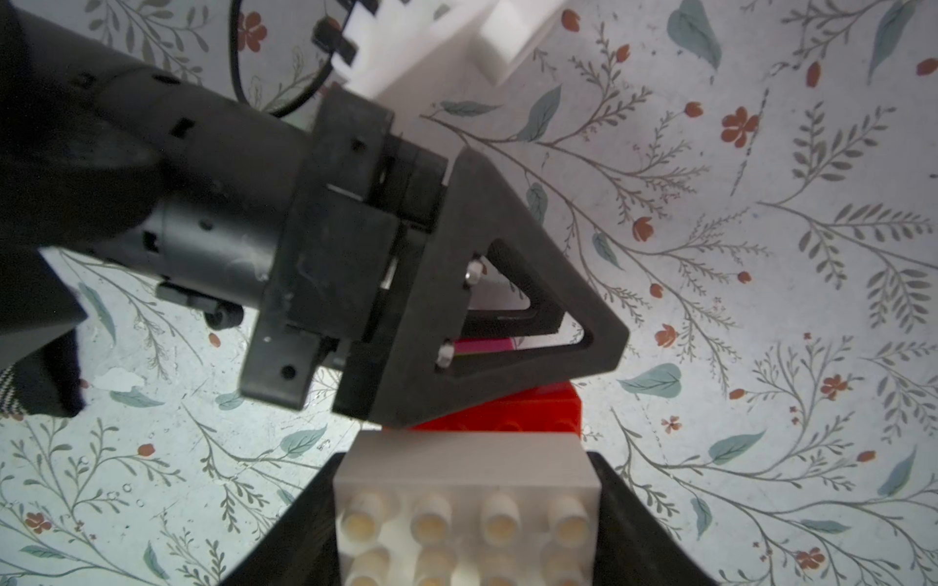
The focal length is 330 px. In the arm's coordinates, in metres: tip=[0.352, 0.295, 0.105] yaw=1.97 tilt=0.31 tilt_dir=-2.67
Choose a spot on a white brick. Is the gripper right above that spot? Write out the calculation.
White brick: at (465, 491)
Going straight down, the gripper lands at: (467, 473)
Offset right in the picture ≈ 0.000 m
Offset up in the picture ≈ 0.013 m (measured parallel to the ground, though from here the point appears below the landing spot)
Picture right, in the arm's axes = (cos(yaw), sin(yaw)) = (cos(1.97), sin(1.97)) = (-0.389, 0.921)
Picture up, in the arm's axes = (-sin(yaw), cos(yaw)) = (-0.921, -0.389)
Move = offset right × picture right + offset up × picture up = 0.000 × (-0.389, 0.921) + 0.013 × (-0.921, -0.389) = (-0.012, -0.005) m
Goal = tip + move = (0.352, 0.295) + (-0.012, -0.005) = (0.340, 0.290) m
Length of the move = √((-0.012)² + (-0.005)²) = 0.013 m
Lined up (within 0.02 m)? 0.013 < 0.02, so yes
